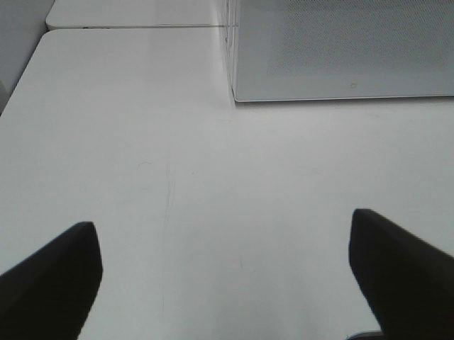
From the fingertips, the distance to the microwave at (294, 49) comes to 39.0 cm.
